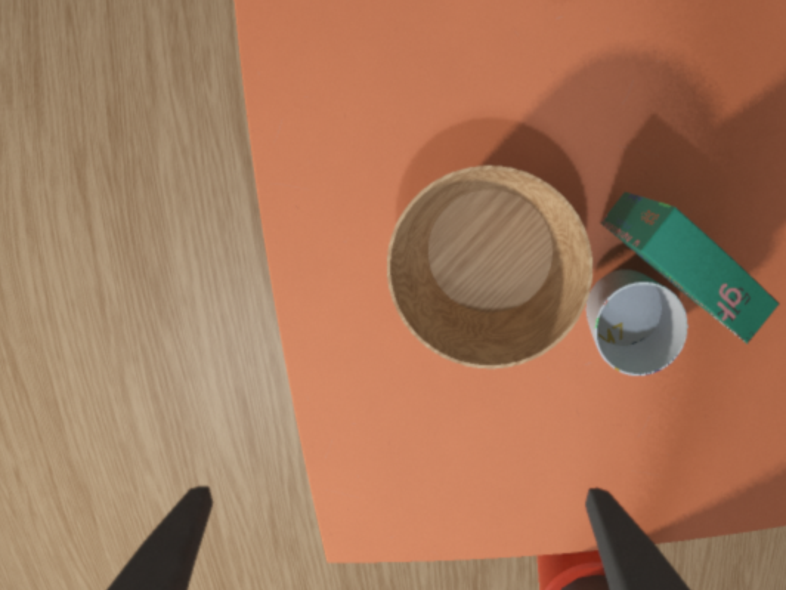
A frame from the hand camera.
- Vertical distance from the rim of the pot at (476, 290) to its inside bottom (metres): 0.073
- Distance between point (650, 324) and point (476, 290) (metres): 0.134
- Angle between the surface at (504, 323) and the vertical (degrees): 15
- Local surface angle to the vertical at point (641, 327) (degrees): 89
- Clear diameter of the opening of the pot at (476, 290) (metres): 0.123
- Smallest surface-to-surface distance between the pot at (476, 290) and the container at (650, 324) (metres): 0.016
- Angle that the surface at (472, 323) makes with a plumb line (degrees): 15
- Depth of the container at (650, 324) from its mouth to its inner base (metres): 0.057
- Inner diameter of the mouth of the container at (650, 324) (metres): 0.062
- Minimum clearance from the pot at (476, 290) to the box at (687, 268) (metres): 0.020
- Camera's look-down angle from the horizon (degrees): 75
